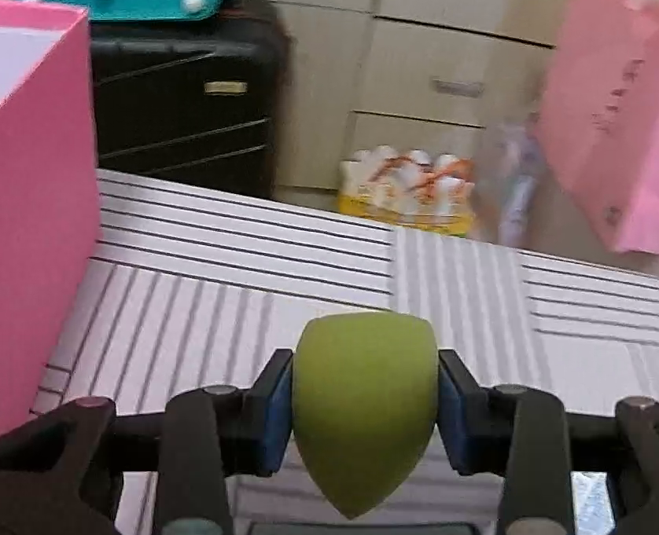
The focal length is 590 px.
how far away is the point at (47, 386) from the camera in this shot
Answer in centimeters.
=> 20.4
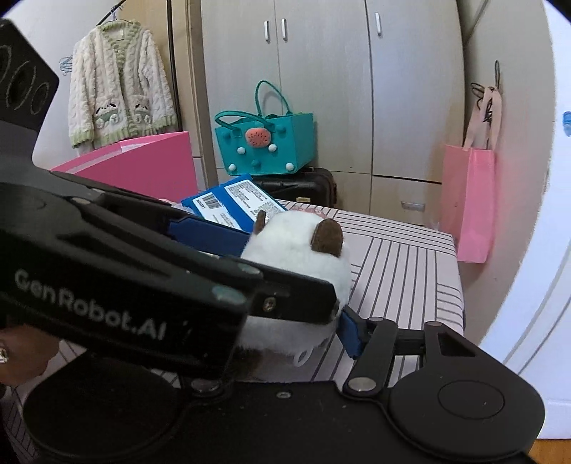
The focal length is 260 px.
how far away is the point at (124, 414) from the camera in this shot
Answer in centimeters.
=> 3.9
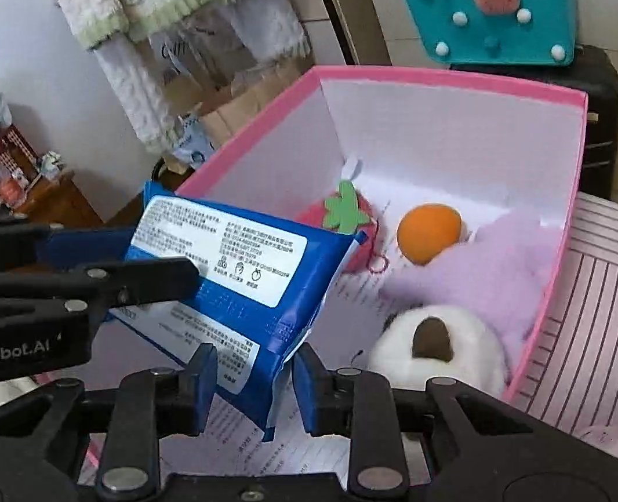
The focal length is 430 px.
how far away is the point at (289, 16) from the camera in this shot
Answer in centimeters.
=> 114.1
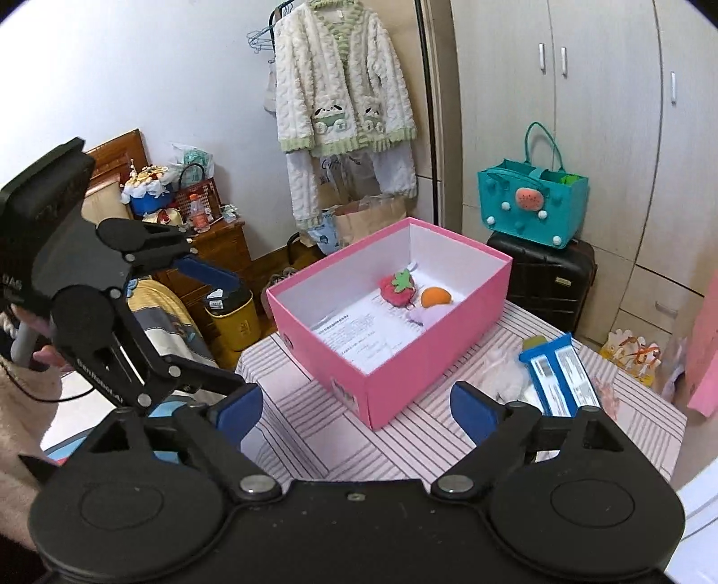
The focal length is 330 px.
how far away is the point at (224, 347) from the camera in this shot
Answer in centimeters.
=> 144.2
